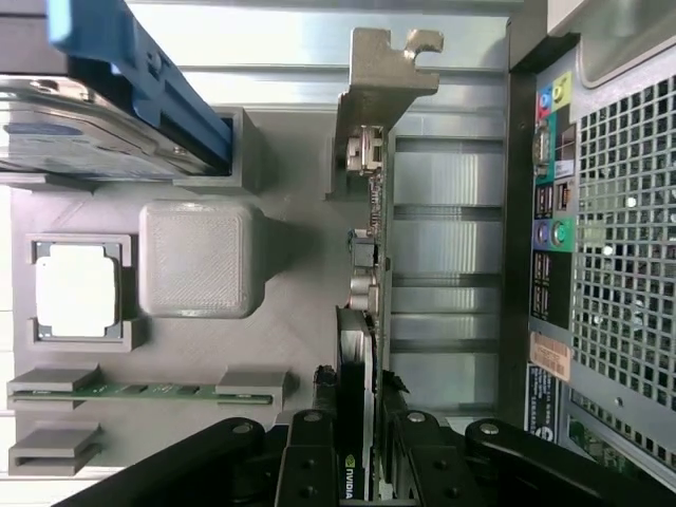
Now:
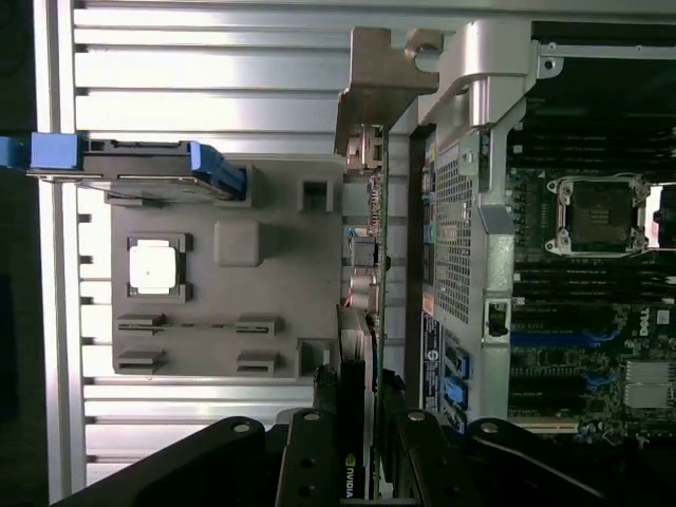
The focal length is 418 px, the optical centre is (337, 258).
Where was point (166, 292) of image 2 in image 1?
[99, 333]
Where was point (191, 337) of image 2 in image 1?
[145, 405]
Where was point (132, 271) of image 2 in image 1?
[41, 299]
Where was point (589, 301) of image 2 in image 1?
out of view
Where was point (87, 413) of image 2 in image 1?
out of view
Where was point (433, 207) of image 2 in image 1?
[567, 188]
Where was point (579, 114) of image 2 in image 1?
out of view
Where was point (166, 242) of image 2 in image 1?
[99, 249]
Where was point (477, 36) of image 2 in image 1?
out of view
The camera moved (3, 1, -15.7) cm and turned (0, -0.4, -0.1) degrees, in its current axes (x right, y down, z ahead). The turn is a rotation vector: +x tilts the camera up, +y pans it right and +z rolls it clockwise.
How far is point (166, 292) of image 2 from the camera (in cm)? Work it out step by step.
In image 1: (99, 333)
Lens distortion: small
Corrected for the turn = (99, 333) rotated by (0, 0.4, 0.1) degrees = (103, 332)
Shift in x = 103 - 166 = -63 px
Pixels from centre = 103 - 337 = -234 px
Depth = (focal length · move right - pixels from centre · move ahead) / shift = (418 · 3 - (-234) · (-15.7)) / (-63) = (1254 - 3673.8) / (-63) = -2419.8 / (-63) = 38.4 cm
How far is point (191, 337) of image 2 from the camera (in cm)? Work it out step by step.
In image 1: (145, 405)
Lens distortion: small
Corrected for the turn = (145, 405) rotated by (0, 0.4, 0.1) degrees = (148, 404)
Shift in y = 404 - 337 = 67 px
Pixels from centre = 404 - 258 = 146 px
Depth = (focal length · move down - pixels from centre · move ahead) / shift = (418 · 1 - 146 · (-15.7)) / 67 = (418 - (-2292.2)) / 67 = 2710.2 / 67 = 40.5 cm
